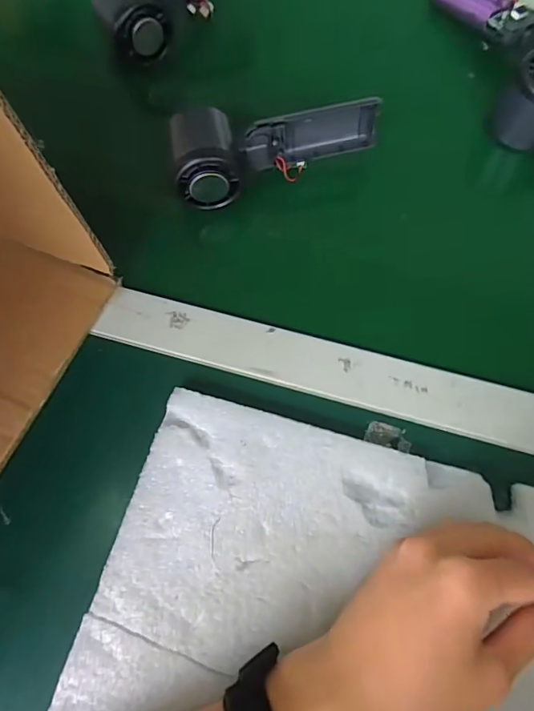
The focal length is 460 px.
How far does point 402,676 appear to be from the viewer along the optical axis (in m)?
0.199

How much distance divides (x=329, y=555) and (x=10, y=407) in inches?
8.81

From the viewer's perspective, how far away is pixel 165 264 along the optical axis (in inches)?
15.18

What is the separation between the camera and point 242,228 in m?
0.410

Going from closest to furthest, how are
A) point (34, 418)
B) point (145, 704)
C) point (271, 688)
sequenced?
point (271, 688) < point (145, 704) < point (34, 418)

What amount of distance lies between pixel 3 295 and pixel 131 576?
0.716 feet

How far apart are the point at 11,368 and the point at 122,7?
1.033 ft

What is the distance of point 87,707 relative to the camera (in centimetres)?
24.6

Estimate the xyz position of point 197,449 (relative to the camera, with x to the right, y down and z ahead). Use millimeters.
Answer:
(-44, 60, 293)

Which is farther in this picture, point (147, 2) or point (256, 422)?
point (147, 2)

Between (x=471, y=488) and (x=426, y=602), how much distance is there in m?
0.098

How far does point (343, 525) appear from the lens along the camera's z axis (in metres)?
0.279

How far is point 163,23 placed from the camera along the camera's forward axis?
0.405m

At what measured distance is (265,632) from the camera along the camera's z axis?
0.846ft

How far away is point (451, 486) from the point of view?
0.935ft

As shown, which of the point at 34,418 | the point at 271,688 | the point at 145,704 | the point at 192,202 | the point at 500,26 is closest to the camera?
the point at 271,688

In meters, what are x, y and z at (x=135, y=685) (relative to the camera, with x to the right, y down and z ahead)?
(-0.071, 0.178, 0.249)

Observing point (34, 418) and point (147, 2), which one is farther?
point (147, 2)

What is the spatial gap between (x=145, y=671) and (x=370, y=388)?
0.213 metres

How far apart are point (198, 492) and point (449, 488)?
15.5 cm

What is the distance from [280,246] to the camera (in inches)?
16.86

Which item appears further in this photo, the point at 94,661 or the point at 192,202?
the point at 192,202

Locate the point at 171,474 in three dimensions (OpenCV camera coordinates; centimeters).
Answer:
(-6.0, 7.4, 28.8)
